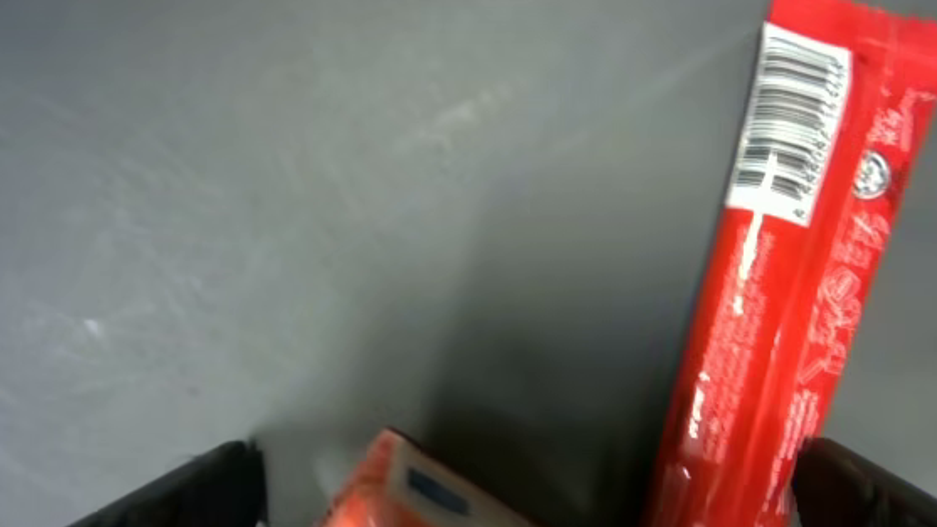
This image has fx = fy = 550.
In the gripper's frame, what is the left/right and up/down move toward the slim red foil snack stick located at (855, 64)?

right: 5.7 centimetres; up: 6.4 centimetres

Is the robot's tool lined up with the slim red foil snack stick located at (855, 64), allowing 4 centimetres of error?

no

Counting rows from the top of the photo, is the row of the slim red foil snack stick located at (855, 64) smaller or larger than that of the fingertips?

smaller

